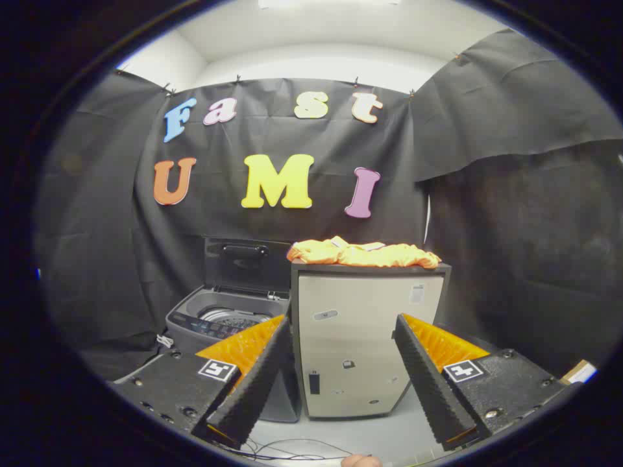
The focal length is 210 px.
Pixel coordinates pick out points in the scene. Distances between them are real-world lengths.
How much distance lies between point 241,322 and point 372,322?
18.93 inches

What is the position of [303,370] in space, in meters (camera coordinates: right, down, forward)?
(-0.045, 0.442, 0.471)

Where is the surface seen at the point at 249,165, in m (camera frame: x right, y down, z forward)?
(-0.338, -0.403, 1.015)

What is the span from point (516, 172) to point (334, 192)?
0.831 metres

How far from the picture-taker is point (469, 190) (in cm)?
65.9

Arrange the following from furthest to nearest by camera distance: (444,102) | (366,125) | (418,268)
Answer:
1. (366,125)
2. (444,102)
3. (418,268)

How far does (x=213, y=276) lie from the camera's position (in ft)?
2.465

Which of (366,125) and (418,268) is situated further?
(366,125)

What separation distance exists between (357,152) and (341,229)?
475 millimetres

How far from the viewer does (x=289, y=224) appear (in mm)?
1039

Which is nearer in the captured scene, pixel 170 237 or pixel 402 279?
pixel 402 279

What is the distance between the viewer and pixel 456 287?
741 millimetres

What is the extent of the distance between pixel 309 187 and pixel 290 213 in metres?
0.174

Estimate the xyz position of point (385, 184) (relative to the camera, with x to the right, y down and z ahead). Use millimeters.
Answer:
(380, -300, 1026)

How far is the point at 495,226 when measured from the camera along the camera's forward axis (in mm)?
531

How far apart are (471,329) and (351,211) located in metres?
0.876

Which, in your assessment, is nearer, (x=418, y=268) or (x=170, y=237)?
(x=418, y=268)

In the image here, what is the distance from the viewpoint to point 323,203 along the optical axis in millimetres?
1031

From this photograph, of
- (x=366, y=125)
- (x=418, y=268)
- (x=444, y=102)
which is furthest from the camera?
(x=366, y=125)

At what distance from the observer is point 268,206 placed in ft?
3.383

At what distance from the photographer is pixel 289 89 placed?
99.4 cm

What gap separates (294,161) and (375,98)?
0.713 meters

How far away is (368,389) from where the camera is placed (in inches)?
18.65
